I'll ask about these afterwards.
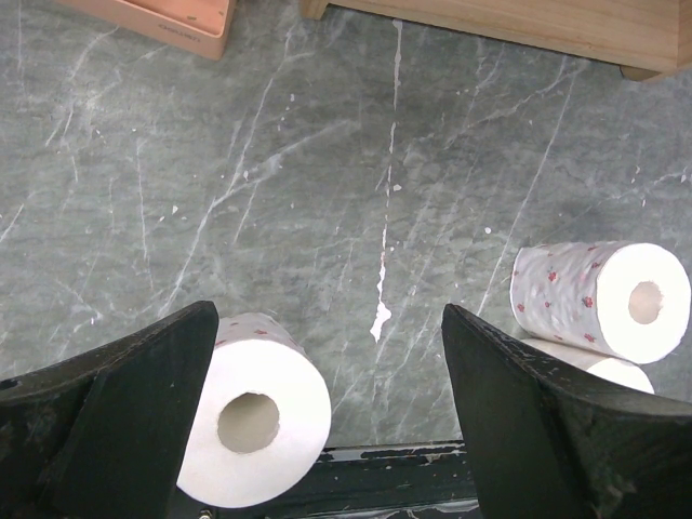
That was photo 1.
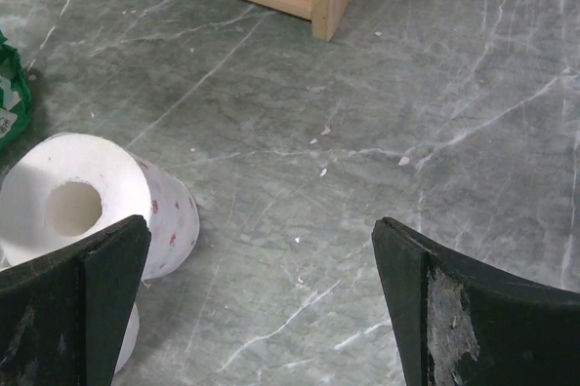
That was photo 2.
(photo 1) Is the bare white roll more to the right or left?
Right
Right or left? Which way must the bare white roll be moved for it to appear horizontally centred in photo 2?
Right
